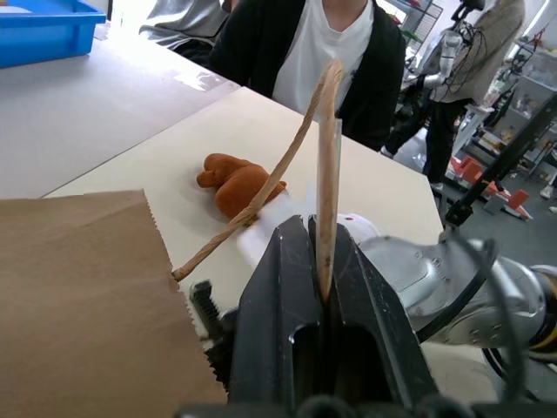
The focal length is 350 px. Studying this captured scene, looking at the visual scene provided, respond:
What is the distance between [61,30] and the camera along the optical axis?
447 mm

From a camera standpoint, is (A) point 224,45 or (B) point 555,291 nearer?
(B) point 555,291

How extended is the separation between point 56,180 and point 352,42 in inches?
30.81

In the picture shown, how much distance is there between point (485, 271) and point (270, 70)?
789 mm

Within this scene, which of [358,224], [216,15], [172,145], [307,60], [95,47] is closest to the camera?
[358,224]

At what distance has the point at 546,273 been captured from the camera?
0.246m

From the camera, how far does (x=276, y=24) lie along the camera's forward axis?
0.830 meters

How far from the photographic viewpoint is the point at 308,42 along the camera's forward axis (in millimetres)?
847

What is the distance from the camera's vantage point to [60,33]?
447 millimetres

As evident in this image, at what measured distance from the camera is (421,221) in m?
0.512

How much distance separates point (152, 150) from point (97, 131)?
0.064 metres

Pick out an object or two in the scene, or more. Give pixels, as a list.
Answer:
- tan cord handle (324, 131)

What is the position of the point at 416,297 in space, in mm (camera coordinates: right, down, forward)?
(85, 54, 210)

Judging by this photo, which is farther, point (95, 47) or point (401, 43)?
point (401, 43)

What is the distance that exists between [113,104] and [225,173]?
21.4 cm

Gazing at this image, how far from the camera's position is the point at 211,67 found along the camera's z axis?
36.62 inches

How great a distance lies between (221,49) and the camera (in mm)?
891

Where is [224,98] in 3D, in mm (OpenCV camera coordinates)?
(-96, -200, 615)
